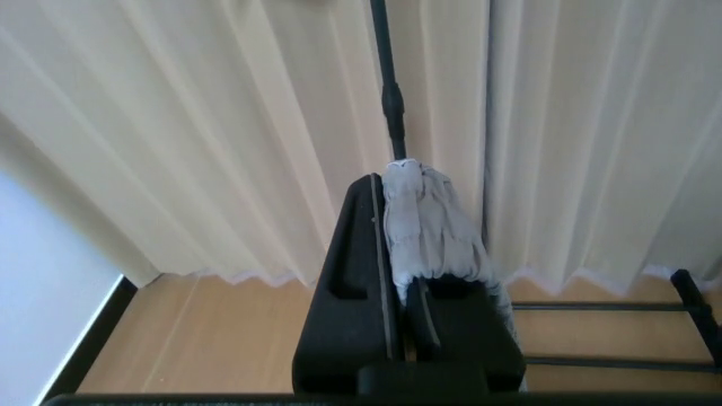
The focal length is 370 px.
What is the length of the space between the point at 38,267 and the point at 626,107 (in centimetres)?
177.7

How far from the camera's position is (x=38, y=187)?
1.189 metres

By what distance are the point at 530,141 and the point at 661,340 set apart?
70.2 cm

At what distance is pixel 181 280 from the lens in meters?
1.552

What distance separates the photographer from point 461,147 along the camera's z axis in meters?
0.857

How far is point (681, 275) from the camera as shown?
3.584 ft

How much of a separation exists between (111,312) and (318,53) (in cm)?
139.0

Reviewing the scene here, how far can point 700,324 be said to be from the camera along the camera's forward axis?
100.8cm

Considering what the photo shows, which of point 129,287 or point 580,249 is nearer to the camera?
point 580,249

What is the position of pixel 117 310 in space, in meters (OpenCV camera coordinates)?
(-0.989, 0.458, 1.501)

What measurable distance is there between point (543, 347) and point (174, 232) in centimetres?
127.1

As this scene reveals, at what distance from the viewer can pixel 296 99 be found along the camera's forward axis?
2.634 feet

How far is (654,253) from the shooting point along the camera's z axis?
3.437 ft

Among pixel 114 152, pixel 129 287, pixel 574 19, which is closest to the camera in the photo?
pixel 574 19

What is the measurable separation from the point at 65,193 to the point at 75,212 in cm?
8.0

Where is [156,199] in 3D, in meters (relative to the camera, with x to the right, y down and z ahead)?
(-0.643, -0.003, 1.168)

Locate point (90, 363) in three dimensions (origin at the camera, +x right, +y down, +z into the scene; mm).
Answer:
(-1015, 625, 1382)

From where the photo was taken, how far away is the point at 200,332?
1366 mm

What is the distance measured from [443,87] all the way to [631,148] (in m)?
0.457

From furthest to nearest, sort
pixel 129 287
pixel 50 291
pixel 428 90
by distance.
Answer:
1. pixel 129 287
2. pixel 50 291
3. pixel 428 90

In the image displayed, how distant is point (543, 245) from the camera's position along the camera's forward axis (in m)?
1.078

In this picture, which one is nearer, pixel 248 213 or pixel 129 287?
pixel 248 213
